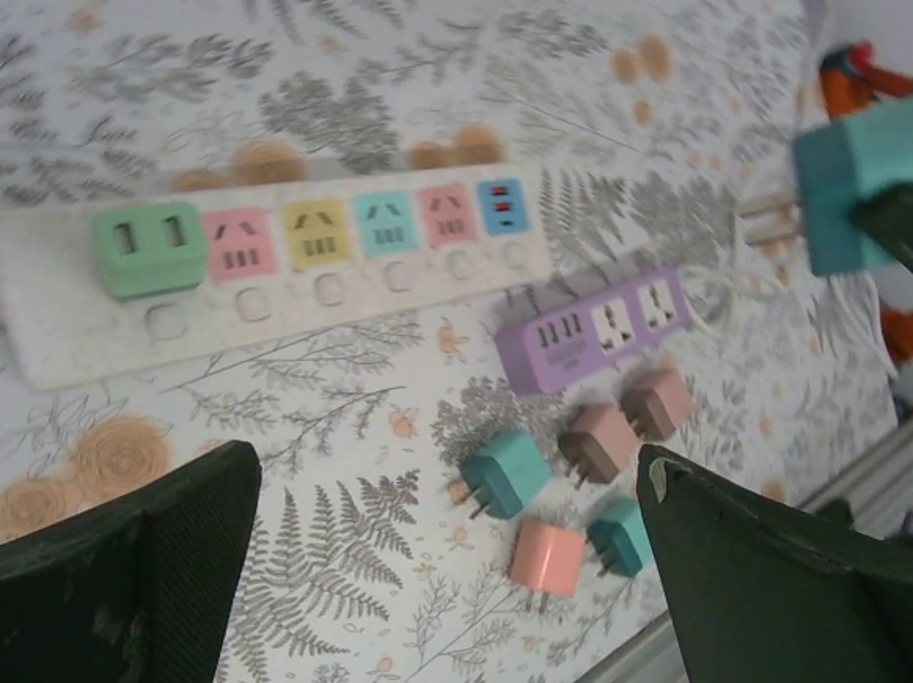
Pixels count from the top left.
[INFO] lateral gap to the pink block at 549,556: 67 mm to the right.
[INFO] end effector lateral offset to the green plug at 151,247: 116 mm to the left.
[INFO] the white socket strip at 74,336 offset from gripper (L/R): 162 mm to the left.
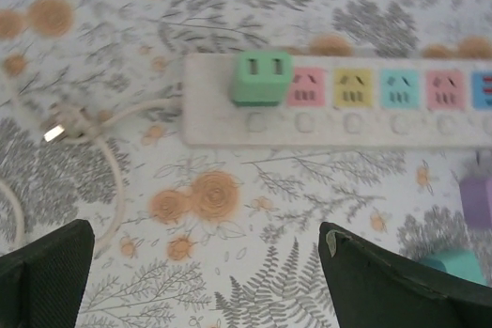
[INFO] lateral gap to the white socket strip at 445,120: 209 mm to the right.
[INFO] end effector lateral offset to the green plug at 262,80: 40 mm to the right.
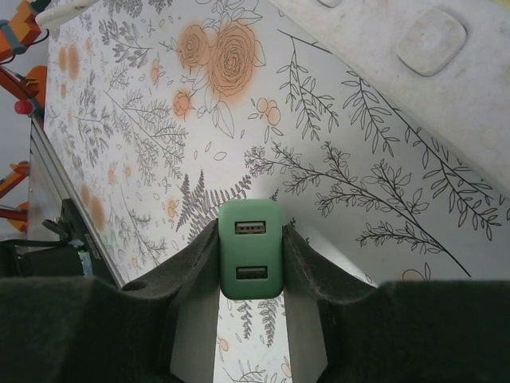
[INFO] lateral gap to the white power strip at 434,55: 52 mm to the right.
